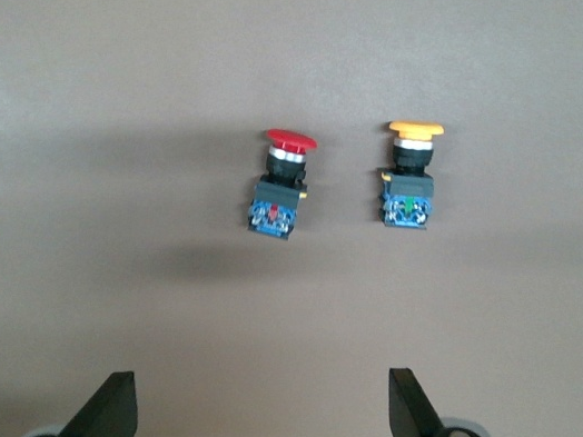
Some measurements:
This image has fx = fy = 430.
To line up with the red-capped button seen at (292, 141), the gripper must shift right.
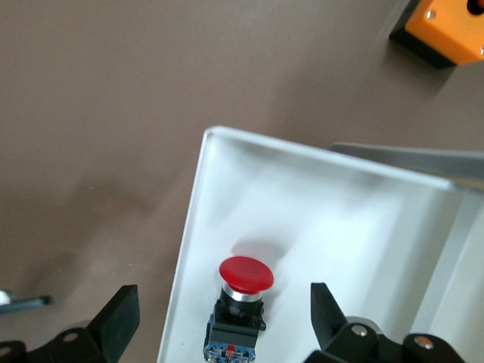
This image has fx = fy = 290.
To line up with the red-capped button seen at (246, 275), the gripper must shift right.
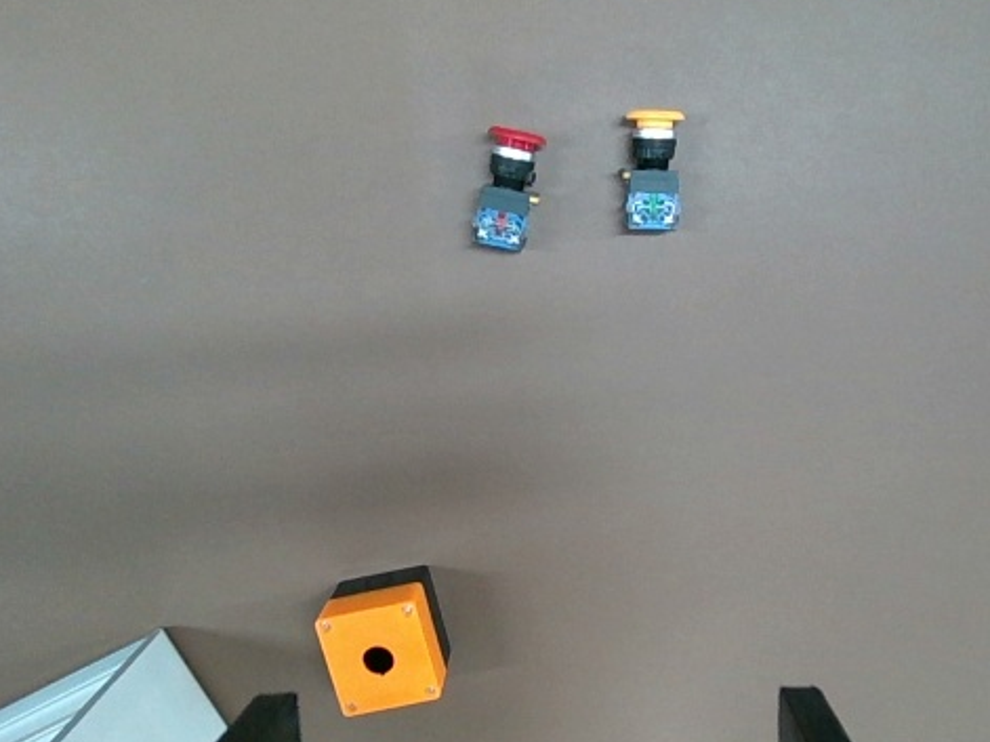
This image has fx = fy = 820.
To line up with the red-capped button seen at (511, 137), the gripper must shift left.
